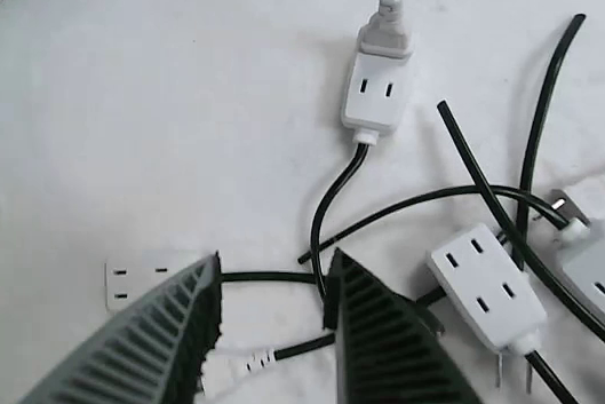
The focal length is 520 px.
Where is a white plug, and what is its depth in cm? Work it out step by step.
Position in the image: (474, 268)
Edges: (462, 315), (523, 273)
Size in pixels = √((523 − 462)² + (315 − 273)²) = 74 px
True size ≈ 3.0 cm
Depth = focal length × true size / size in pixels = 520 × 3.0 / 74 = 21.1 cm
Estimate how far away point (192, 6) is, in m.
0.293
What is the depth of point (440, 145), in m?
0.254
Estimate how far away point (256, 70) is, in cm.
28.0
